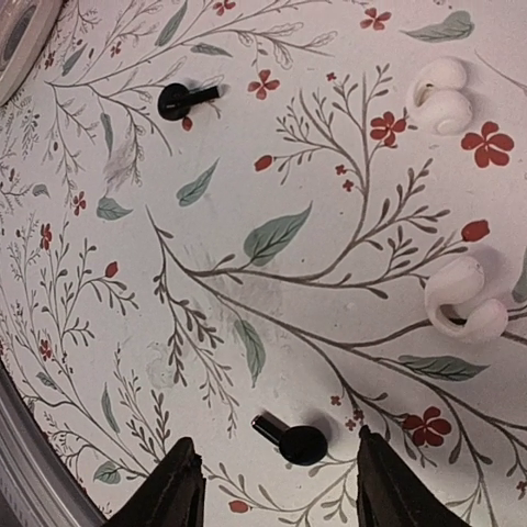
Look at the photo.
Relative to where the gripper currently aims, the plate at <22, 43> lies 21.9 centimetres to the left and 15.8 centimetres up.
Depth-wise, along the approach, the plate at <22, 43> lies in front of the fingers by 23.4 centimetres.
